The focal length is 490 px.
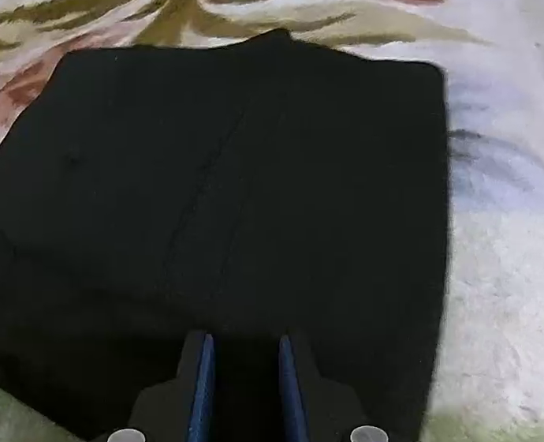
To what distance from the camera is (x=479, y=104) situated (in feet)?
0.753

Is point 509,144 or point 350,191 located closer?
point 350,191

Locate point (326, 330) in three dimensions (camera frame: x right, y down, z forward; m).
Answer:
(0.016, 0.031, 0.136)

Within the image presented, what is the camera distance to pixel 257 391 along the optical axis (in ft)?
0.419

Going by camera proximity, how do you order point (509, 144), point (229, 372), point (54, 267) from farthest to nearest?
point (509, 144) > point (54, 267) > point (229, 372)

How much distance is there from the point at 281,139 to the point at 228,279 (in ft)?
0.212

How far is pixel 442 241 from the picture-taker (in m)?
0.153

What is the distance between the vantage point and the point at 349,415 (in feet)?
0.284

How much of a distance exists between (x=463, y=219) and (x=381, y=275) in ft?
0.165

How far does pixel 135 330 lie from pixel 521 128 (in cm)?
19.8

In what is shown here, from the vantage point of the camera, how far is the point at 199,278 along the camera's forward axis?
14.9 cm

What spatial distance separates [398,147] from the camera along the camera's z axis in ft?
0.599

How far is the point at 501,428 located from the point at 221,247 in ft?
0.340

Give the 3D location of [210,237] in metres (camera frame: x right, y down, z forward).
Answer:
(-0.020, 0.006, 0.158)

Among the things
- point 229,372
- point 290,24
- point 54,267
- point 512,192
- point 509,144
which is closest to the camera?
point 229,372

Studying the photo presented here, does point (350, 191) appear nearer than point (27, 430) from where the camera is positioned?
No

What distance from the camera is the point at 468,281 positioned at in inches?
6.06

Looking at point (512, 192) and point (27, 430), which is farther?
point (512, 192)

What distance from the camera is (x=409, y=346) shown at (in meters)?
0.131

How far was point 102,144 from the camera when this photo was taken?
0.196 m

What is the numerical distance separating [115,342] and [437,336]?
0.096 m

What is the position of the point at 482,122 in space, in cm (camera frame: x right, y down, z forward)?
(10.4, -4.8, 21.9)

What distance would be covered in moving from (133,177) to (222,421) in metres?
0.099
